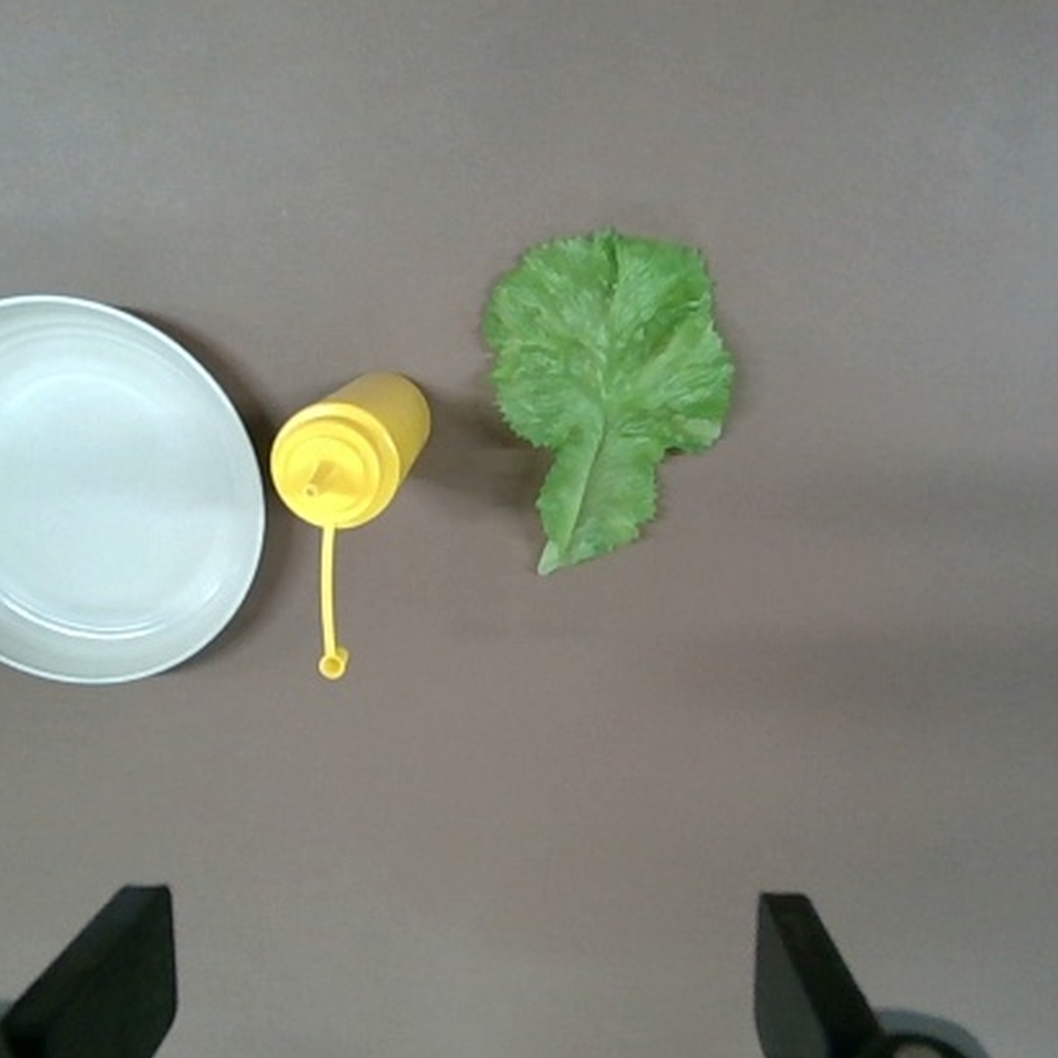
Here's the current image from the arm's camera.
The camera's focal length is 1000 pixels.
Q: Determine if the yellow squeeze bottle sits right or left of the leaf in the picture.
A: left
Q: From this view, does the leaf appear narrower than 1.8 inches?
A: nope
